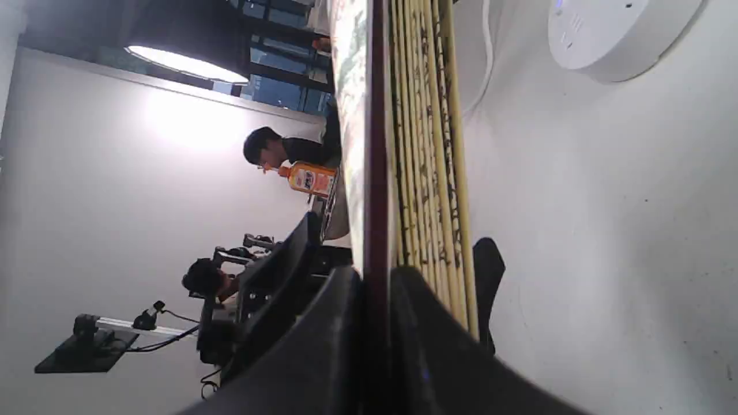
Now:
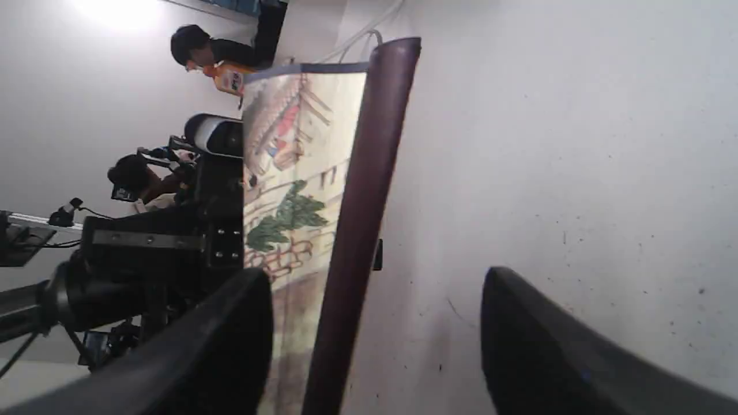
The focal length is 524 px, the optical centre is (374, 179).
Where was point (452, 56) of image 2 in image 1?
[545, 152]
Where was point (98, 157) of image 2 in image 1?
[178, 256]
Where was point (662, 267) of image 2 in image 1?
out of view
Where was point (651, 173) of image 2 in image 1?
out of view
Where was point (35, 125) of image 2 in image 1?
[122, 229]
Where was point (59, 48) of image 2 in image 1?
[146, 157]
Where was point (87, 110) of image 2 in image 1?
[169, 213]
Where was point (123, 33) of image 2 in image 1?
[202, 140]
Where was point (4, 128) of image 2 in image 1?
[95, 233]
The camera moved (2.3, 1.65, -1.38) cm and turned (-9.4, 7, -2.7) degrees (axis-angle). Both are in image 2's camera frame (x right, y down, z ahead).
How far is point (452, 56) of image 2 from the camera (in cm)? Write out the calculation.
Match in image 1: (545, 152)
Lens distortion: small
With the camera's turn undone = (545, 152) rotated by (9.4, -7, 2.7) degrees = (482, 73)
Disparity in x = 482 − 452 = 30 px
Pixels from centre = 482 − 374 = 108 px
Depth = (focal length × move right − pixels from centre × move ahead) / disparity = (524 × 2.3 − 108 × (-1.38)) / 30 = (1205.2 − (-149.04)) / 30 = 1354.24 / 30 = 45.1 cm
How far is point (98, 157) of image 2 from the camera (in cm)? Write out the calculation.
Match in image 1: (178, 256)
Lens distortion: small
With the camera's turn undone = (178, 256) rotated by (9.4, -7, 2.7) degrees = (102, 160)
Disparity in x = 102 − 98 = 4 px, too small to triangulate
Estimated depth ≈ 315.7 cm
